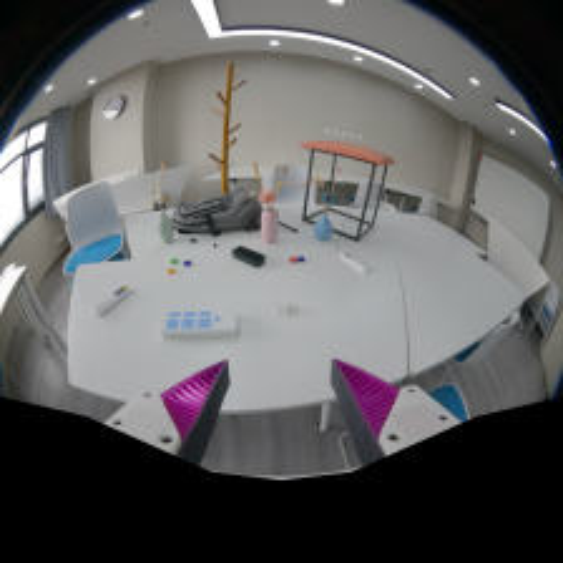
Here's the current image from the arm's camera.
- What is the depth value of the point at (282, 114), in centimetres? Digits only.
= 234.2
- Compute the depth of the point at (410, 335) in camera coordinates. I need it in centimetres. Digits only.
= 59.1
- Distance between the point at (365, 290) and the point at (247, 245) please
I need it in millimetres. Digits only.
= 537
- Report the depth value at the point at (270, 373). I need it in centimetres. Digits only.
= 48.1
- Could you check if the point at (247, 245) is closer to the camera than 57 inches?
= yes
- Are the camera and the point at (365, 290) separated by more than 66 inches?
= no
